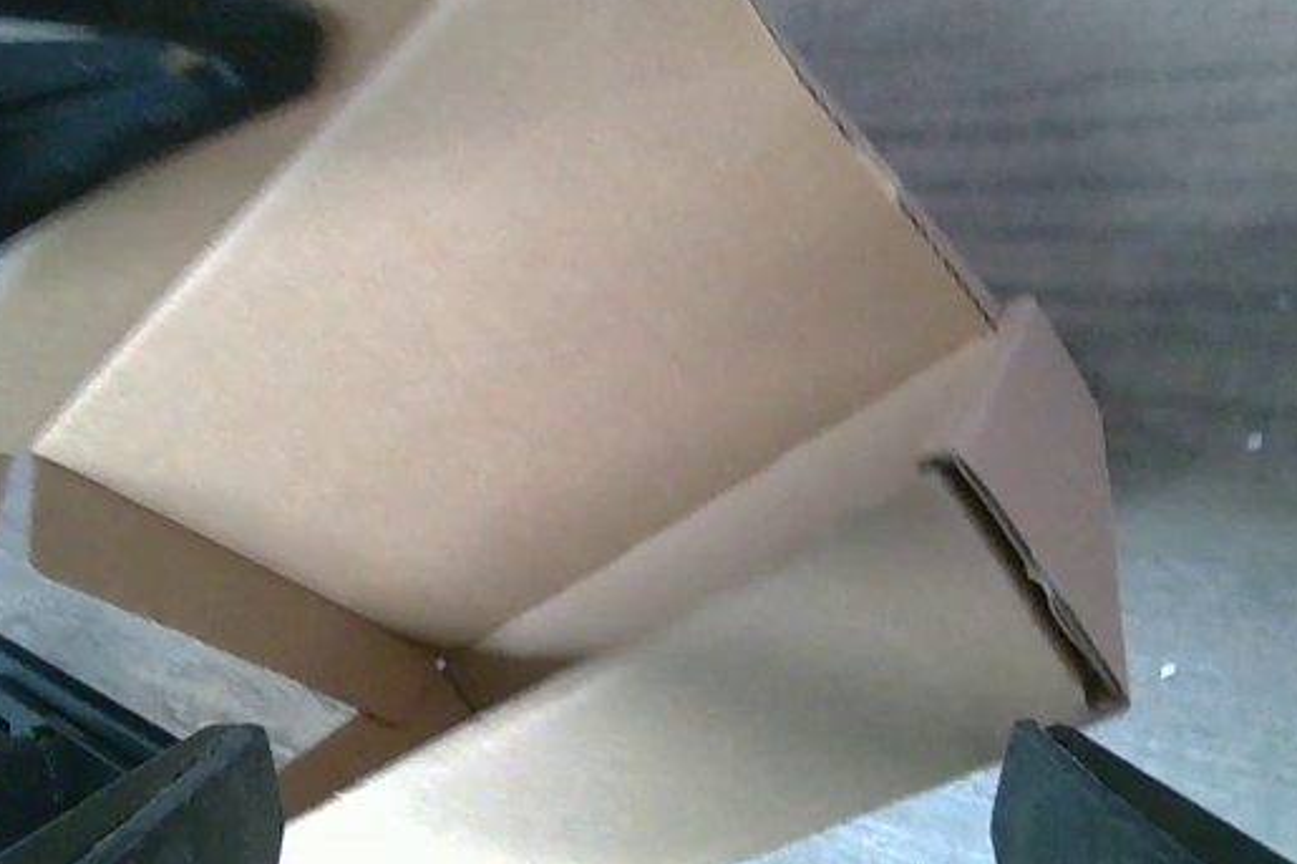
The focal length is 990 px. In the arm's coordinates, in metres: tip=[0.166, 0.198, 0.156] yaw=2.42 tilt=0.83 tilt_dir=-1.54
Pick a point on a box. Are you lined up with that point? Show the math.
Box: at (535, 391)
Going straight down, the gripper lands at: (784, 740)
Error right in the image ≈ -0.096 m
Error up in the image ≈ 0.061 m
Image right, in the arm's axes = (cos(yaw), sin(yaw)) = (cos(2.42), sin(2.42)) = (-0.751, 0.661)
Image up, in the arm's axes = (-sin(yaw), cos(yaw)) = (-0.661, -0.751)
Move = error right × image right + error up × image up = -0.096 × (-0.751, 0.661) + 0.061 × (-0.661, -0.751) = (0.032, -0.109) m
New position = tip + move = (0.166, 0.198) + (0.032, -0.109) = (0.198, 0.089) m
Length of the move = √(0.032² + (-0.109)²) = 0.114 m
Lined up (within 0.02 m)? 0.114 ≥ 0.02, so no
